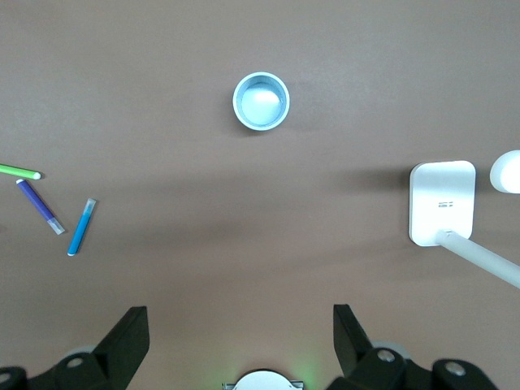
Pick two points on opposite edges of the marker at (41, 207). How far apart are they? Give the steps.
Actual size ≈ 13.2 cm
Edges: (19, 179), (62, 233)
Size in pixels = √((62 − 19)² + (233 − 179)²) = 69 px
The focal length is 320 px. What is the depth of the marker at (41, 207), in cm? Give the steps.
Depth = focal length × actual size / size in pixels = 320 × 13.2 / 69 = 61.2 cm
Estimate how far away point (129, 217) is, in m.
0.643
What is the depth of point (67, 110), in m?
0.601
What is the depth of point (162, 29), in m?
0.568
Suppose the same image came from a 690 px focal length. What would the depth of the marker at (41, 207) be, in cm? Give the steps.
Depth = focal length × actual size / size in pixels = 690 × 13.2 / 69 = 132.0 cm
